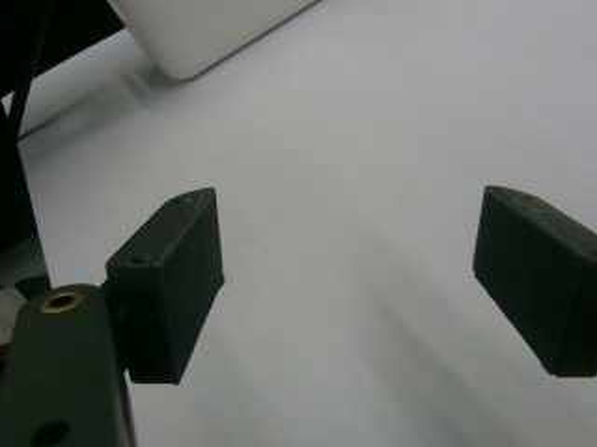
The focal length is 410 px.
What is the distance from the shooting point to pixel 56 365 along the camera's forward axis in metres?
0.059

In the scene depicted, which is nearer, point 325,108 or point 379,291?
point 379,291

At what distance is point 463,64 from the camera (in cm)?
25.4

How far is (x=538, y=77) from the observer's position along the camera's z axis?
22.3cm

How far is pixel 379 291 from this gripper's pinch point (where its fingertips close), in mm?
66

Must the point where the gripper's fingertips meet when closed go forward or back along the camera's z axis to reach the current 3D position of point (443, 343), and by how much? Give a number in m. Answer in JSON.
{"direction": "forward", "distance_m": 0.036}

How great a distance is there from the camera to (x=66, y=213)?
0.293m

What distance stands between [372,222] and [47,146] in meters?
0.327

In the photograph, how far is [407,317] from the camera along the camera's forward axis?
0.159 metres

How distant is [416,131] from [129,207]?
187mm

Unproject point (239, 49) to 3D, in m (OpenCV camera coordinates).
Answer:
(-0.054, -0.161, 0.377)

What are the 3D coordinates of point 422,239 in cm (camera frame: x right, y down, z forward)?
(5.6, 0.7, 18.0)

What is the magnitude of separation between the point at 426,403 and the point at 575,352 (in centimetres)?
7.4

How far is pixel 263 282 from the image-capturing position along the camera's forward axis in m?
0.194

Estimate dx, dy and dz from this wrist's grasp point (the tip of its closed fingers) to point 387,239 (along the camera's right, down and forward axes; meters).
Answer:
(0.026, 0.001, 0.074)

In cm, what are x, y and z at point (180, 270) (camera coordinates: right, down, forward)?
(-2.3, 0.9, 8.0)

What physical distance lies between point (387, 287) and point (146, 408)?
11.2 centimetres

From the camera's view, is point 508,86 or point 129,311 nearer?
point 129,311

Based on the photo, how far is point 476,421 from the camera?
128mm

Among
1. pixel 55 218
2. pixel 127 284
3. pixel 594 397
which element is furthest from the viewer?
pixel 55 218

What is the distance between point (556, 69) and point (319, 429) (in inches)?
8.98

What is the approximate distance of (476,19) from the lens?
0.927ft

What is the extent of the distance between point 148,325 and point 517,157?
18.5 cm

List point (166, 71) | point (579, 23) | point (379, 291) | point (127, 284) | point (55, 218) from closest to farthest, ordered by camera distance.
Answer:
point (127, 284)
point (379, 291)
point (579, 23)
point (55, 218)
point (166, 71)

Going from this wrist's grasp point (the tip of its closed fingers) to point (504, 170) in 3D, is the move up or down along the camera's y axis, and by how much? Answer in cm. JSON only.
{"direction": "up", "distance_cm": 3.2}

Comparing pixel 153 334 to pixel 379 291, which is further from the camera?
pixel 379 291

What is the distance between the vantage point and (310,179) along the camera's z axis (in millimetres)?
230
